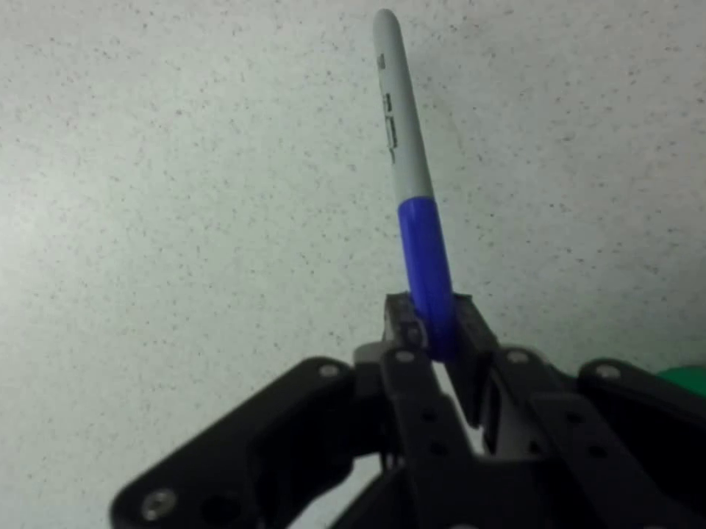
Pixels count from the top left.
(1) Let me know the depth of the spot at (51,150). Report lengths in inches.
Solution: 10.9
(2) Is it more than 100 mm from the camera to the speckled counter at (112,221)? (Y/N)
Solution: Y.
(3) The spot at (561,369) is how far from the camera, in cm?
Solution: 25.6
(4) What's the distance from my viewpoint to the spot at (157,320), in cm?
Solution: 28.2
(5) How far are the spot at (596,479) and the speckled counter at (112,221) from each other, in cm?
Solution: 25.9
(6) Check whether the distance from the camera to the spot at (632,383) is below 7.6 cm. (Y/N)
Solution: N.
